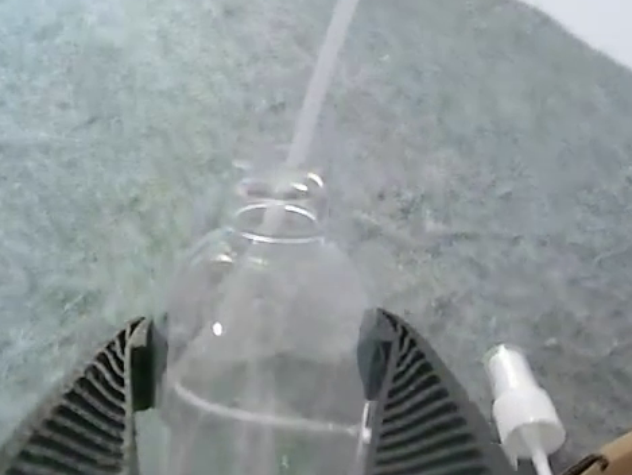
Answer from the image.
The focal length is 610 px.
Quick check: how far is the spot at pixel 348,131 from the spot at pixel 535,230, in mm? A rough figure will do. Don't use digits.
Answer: one hundred nine millimetres
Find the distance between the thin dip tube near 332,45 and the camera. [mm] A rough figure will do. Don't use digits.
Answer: three hundred seventy millimetres
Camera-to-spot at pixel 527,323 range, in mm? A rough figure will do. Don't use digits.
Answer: two hundred seventy-nine millimetres
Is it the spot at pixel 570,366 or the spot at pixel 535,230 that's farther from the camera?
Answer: the spot at pixel 535,230
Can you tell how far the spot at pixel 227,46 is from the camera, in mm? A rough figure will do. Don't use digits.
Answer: three hundred fifty-six millimetres
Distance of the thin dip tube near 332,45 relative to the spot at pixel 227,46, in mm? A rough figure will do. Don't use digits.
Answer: sixty-five millimetres
